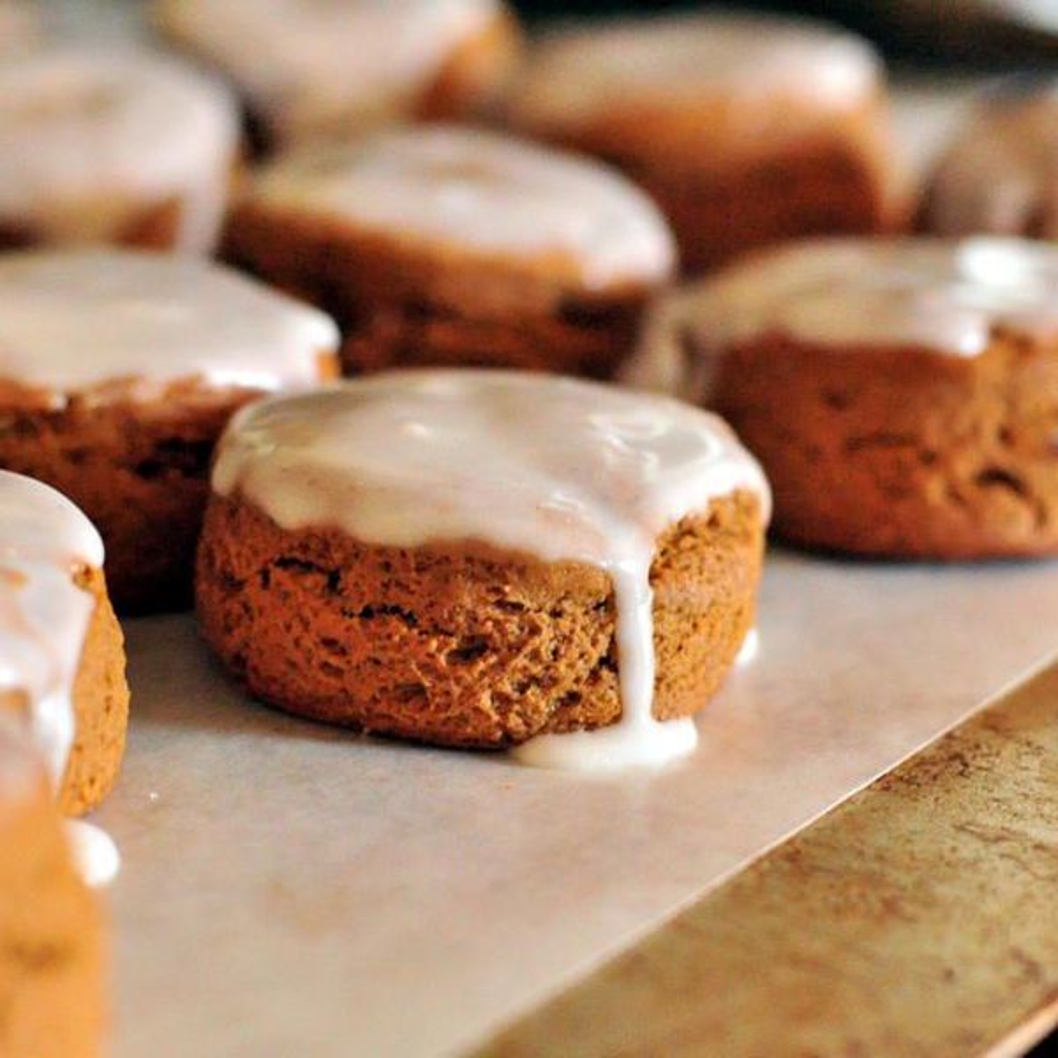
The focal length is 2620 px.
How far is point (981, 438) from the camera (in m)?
0.356
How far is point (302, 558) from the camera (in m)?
0.303
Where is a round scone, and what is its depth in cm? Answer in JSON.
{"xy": [487, 561], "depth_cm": 29.5}
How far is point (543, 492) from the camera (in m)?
0.299
